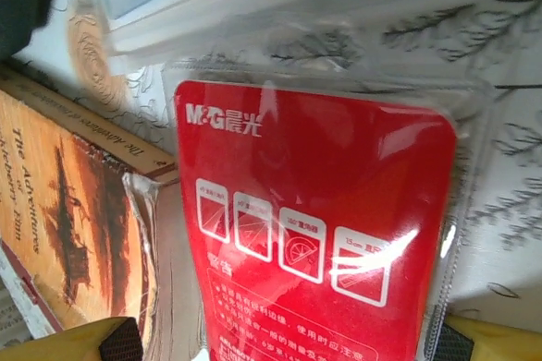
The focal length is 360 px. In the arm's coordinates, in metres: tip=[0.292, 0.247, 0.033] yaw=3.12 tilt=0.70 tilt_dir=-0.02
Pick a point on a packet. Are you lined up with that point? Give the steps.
Packet: pixel (314, 250)
Going straight down, the gripper lands at: (301, 315)
Gap right in the image ≈ 0.003 m
Gap up in the image ≈ 0.022 m
Image right, in the arm's axes = (cos(yaw), sin(yaw)) = (cos(3.12), sin(3.12)) = (-1.000, 0.022)
Image up, in the arm's axes = (-sin(yaw), cos(yaw)) = (-0.022, -1.000)
Move = gap right × image right + gap up × image up = 0.003 × (-1.000, 0.022) + 0.022 × (-0.022, -1.000) = (-0.003, -0.022) m
New position = tip + move = (0.292, 0.247) + (-0.003, -0.022) = (0.289, 0.225) m
Distance to move = √((-0.003)² + (-0.022)²) = 0.022 m
Lined up (within 0.02 m)? 0.022 ≥ 0.02, so no
